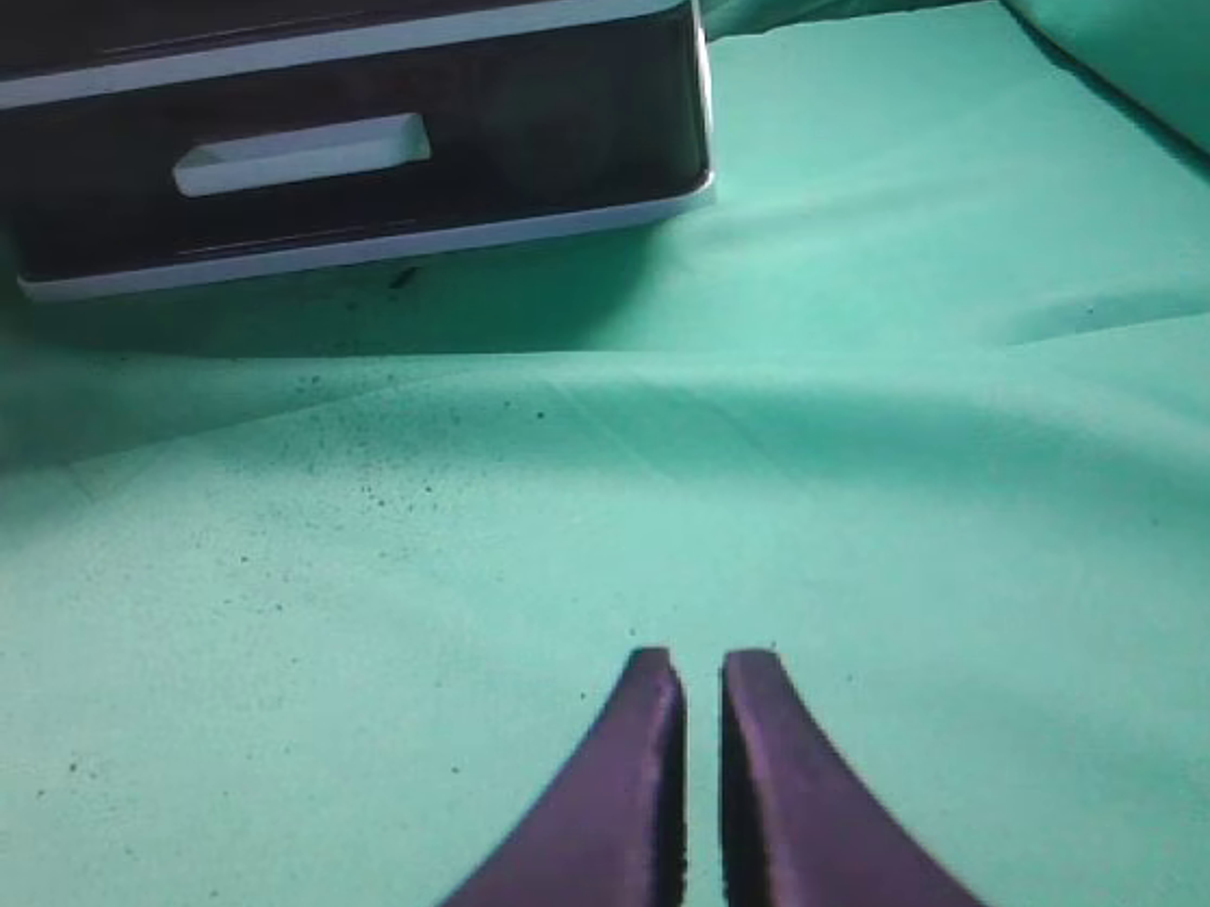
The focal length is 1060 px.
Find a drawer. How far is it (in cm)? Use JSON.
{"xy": [556, 131], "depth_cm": 38.3}
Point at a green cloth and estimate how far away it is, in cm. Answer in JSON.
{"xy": [989, 413], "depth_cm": 30.0}
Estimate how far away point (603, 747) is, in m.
0.09
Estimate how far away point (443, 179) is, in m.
0.40
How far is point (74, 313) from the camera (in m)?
0.42
